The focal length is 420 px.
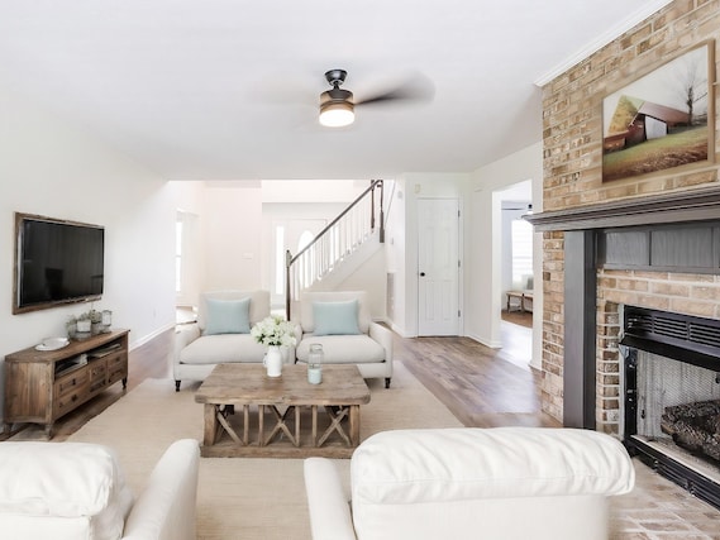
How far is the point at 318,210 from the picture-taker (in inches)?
391

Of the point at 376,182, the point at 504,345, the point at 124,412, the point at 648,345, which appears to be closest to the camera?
the point at 648,345

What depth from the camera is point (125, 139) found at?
442 cm

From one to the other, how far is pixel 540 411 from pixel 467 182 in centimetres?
399

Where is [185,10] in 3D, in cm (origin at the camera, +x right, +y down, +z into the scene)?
(-91, -134, 214)

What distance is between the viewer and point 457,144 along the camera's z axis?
4859 millimetres

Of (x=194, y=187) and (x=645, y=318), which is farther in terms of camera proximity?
(x=194, y=187)

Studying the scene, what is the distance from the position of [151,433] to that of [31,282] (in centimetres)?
157

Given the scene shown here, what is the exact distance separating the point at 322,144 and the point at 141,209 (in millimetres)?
2799

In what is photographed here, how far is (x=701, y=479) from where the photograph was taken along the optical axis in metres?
2.25

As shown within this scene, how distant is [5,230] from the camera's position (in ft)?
9.79

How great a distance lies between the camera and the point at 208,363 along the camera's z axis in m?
3.77

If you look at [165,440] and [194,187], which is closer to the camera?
[165,440]

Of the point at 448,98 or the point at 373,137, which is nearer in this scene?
the point at 448,98

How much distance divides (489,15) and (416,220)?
4276mm

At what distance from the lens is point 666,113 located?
2.25m

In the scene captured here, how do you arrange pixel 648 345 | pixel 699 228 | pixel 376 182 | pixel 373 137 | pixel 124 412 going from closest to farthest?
pixel 699 228 → pixel 648 345 → pixel 124 412 → pixel 373 137 → pixel 376 182

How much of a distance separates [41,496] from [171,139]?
4.29 meters

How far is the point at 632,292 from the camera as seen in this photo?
98.4 inches

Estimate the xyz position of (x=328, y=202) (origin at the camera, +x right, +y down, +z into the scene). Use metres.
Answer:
(-0.75, -1.57, 9.84)

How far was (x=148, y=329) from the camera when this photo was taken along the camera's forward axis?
234 inches

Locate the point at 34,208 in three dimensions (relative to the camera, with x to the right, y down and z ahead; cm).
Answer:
(-265, -51, 332)

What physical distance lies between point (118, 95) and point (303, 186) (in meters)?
6.42
